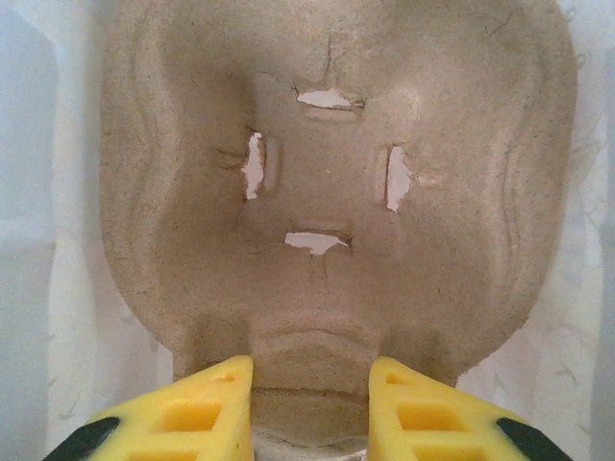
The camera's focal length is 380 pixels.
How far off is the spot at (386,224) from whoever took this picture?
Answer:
4.5 inches
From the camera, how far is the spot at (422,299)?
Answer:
3.9 inches
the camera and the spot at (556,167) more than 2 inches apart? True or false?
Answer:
True
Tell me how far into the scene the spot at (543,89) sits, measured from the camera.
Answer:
3.2 inches
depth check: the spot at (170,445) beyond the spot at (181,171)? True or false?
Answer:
False
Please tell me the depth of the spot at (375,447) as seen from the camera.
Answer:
2.5 inches
